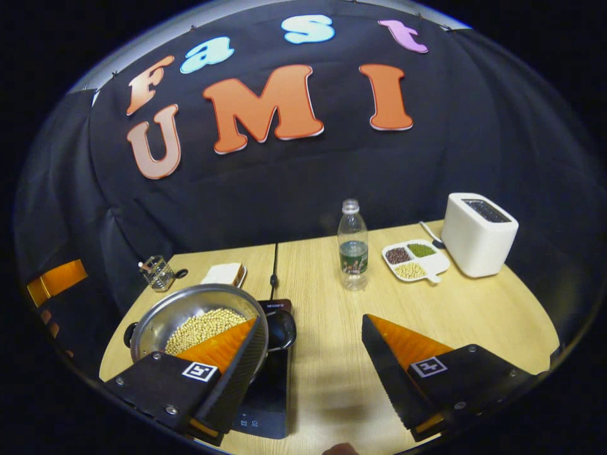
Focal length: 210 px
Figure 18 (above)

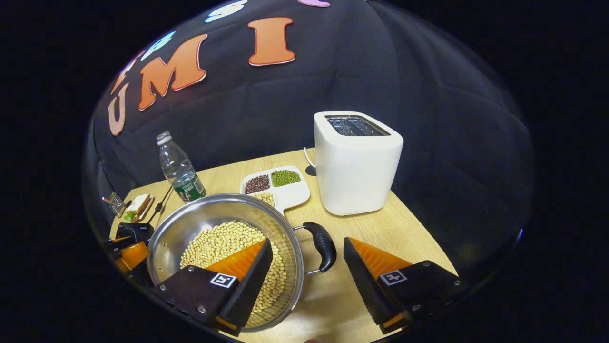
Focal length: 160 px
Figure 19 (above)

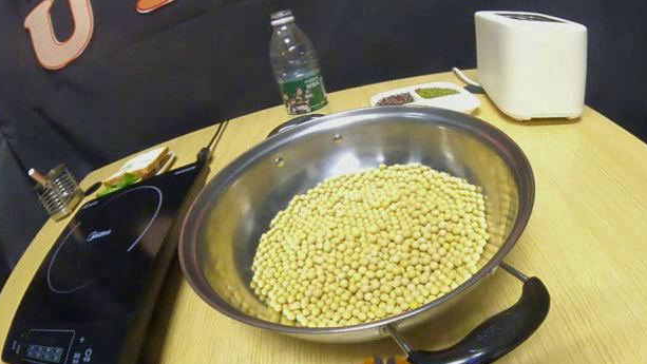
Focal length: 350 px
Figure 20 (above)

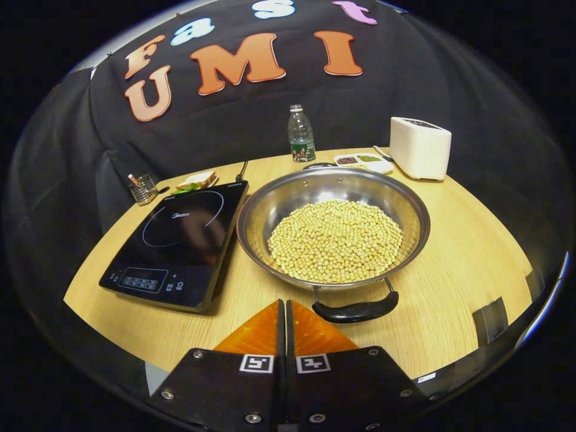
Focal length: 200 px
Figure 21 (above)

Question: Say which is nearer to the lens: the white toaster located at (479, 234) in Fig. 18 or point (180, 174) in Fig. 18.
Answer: the white toaster located at (479, 234) in Fig. 18

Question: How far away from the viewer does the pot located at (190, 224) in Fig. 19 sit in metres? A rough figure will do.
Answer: 0.22 metres

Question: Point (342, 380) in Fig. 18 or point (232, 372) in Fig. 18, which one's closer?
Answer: point (232, 372) in Fig. 18

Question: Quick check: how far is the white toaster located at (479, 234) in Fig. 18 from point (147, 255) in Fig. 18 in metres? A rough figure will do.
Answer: 1.15 metres

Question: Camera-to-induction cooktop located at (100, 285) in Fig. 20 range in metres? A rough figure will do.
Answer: 0.26 metres

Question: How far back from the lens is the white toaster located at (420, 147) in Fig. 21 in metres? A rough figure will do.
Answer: 0.37 metres

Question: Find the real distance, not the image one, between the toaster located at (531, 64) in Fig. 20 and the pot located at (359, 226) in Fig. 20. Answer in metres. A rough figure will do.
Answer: 0.33 metres

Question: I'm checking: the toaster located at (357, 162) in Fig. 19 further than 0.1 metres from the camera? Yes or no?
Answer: yes

